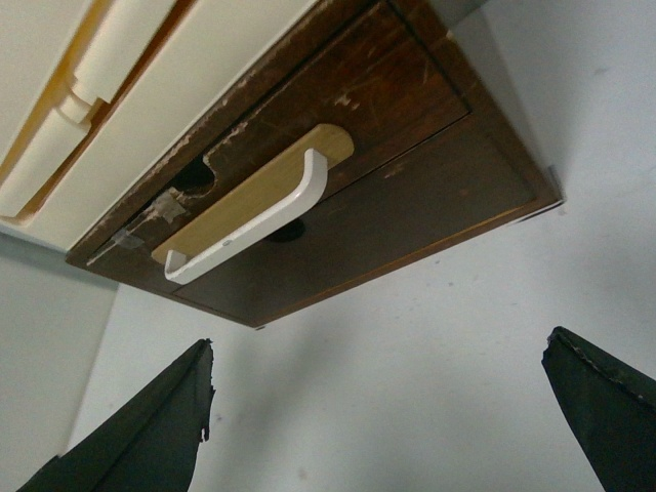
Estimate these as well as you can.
Reading the camera's view from left to right, is the gripper reached before the curved handle?

no

If the photo were rotated a quarter turn clockwise, would the curved handle end up nearer the bottom or top?

top

Facing the lens head-on, would the drawer near (x=438, y=171) be off to your left or right?

left

